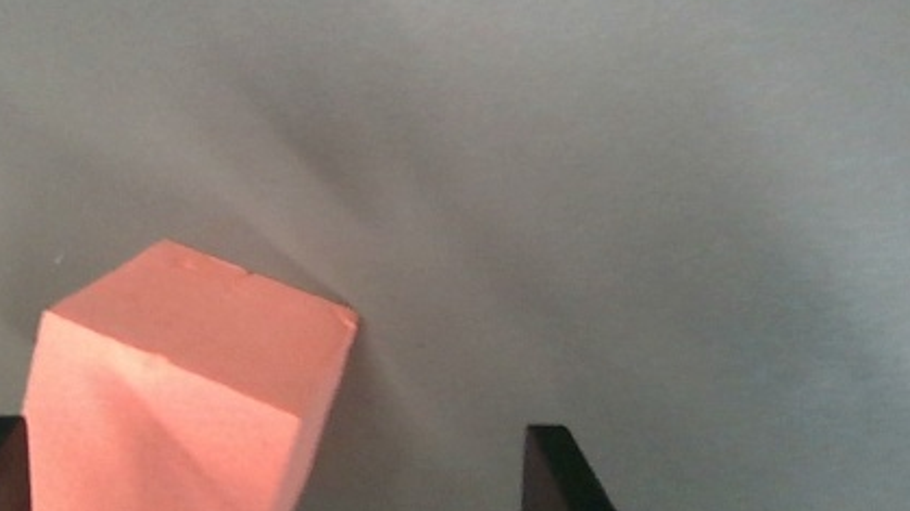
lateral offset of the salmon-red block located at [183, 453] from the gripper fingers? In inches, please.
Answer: Left by 0.8 in
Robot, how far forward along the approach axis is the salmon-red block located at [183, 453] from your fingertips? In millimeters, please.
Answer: Around 14 mm
